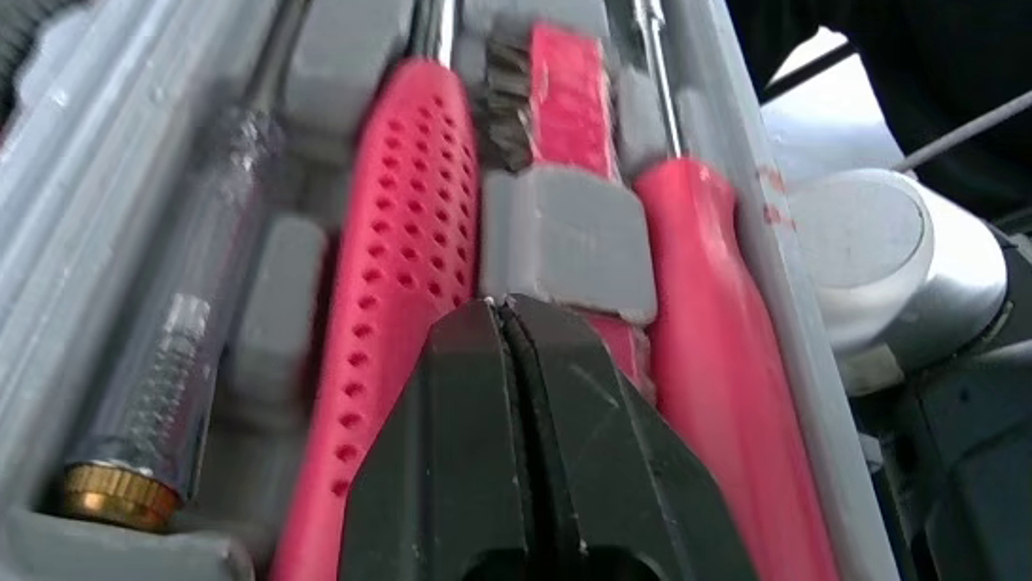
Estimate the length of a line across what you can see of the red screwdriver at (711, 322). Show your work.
True size ≈ 2.0 cm
Edge pixels: (652, 339), (765, 307)
Apparent size = sqrt((765 - 652)^2 + (339 - 307)^2) = 117 px
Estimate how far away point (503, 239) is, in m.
0.12
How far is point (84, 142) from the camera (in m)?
0.10
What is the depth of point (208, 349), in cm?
9.6
